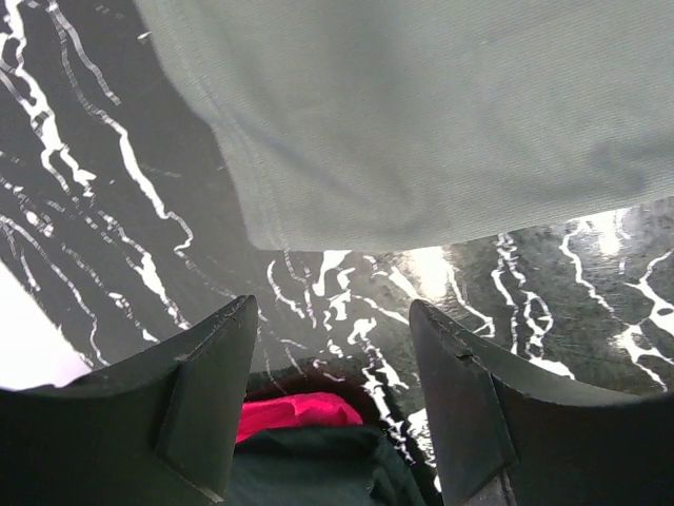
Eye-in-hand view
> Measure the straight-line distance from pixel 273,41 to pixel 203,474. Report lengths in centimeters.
About 16.7 centimeters, straight-line.
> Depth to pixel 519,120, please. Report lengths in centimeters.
Roughly 17.1 centimeters from the viewpoint.
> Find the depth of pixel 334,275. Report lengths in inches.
Maybe 9.0 inches.
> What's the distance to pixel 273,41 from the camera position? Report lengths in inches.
I'd say 7.0 inches.
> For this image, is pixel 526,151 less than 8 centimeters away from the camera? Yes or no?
No
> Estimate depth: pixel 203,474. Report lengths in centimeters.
Approximately 9.5 centimeters.
